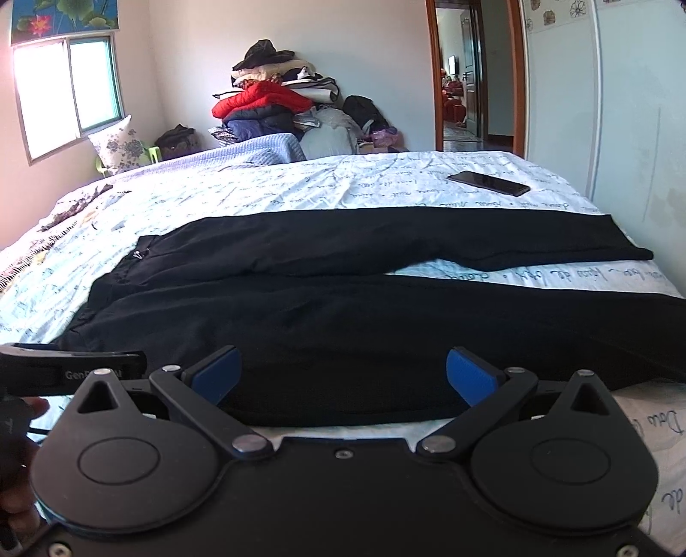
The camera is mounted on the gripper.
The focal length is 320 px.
viewer distance to the dark phone seen at (489, 183) (cm) = 54.9
farther from lens, the surface at (121, 324) or the surface at (148, 391) = surface at (121, 324)
distance the dark phone seen at (489, 183) to the surface at (209, 22) (cm) = 314.2
deeper of the surface at (209, 22) and the surface at (513, 183) = surface at (209, 22)
distance the surface at (570, 56) to the surface at (121, 324) (cm) = 143.8
the surface at (188, 289) distance to camera (cm) = 33.6
farther object (the surface at (285, 15) | the surface at (570, 56)) = surface at (285, 15)
